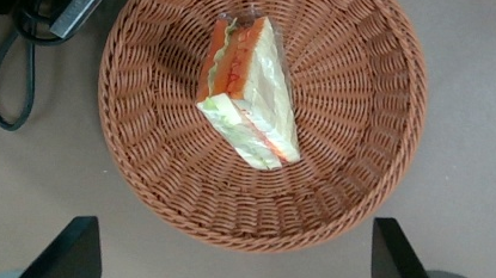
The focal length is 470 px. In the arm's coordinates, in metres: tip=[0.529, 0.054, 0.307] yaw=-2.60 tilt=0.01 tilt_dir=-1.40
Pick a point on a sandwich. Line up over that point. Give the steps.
Sandwich: pixel (248, 94)
Spot straight below the gripper: (255, 110)
Error right in the image: about -0.005 m
Error up in the image: about 0.013 m
Image right, in the arm's axes = (cos(yaw), sin(yaw)) = (cos(-2.60), sin(-2.60)) = (-0.857, -0.516)
Image up, in the arm's axes = (-sin(yaw), cos(yaw)) = (0.516, -0.857)
Move = error right * image right + error up * image up = -0.005 * (-0.857, -0.516) + 0.013 * (0.516, -0.857) = (0.011, -0.009) m
New position = tip + move = (0.529, 0.054) + (0.011, -0.009) = (0.540, 0.045) m
Length of the move = sqrt(0.011^2 + (-0.009)^2) = 0.014 m
Lined up before the move (within 0.02 m)? 0.014 < 0.02, so yes
